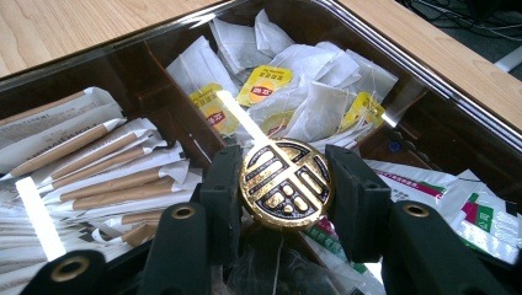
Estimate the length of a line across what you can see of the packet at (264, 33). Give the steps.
Real size ≈ 2.9 cm
Edges: (254, 23), (281, 51)
Apparent size = √((281 − 254)² + (51 − 23)²) = 39 px
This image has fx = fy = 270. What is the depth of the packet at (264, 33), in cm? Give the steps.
Depth = focal length × real size / apparent size = 270 × 2.9 / 39 = 20.1 cm
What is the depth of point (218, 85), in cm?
16.2
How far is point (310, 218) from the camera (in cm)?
8.0
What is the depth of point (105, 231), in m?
0.10
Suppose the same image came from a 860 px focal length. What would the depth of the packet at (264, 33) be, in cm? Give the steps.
Depth = focal length × real size / apparent size = 860 × 2.9 / 39 = 63.9 cm
